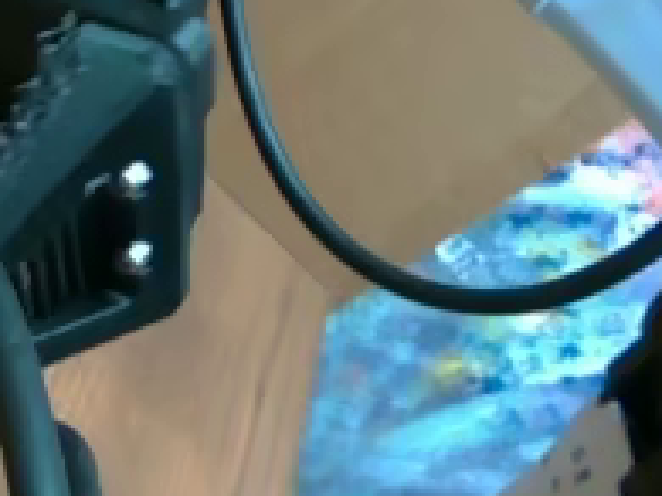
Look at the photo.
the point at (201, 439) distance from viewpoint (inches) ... 32.1
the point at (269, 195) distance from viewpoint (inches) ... 41.4
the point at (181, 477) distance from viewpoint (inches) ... 30.6
